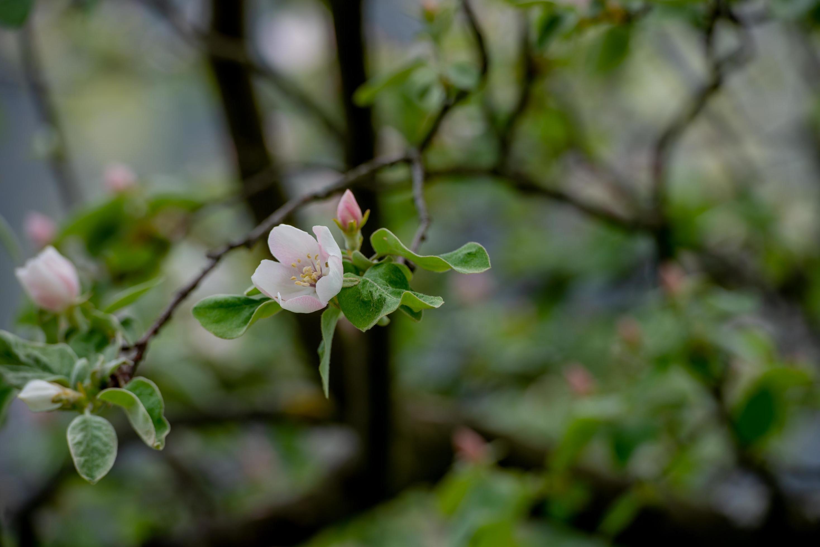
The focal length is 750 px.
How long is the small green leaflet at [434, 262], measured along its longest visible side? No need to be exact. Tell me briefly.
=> Roughly 5 cm.
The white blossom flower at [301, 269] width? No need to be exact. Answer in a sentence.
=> My estimate is 4 cm.
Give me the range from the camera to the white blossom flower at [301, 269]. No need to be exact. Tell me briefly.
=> 33 cm, roughly.
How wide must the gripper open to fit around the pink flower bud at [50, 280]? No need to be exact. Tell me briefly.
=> 3 cm
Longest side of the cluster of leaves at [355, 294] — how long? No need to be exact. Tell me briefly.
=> 12 cm, roughly.
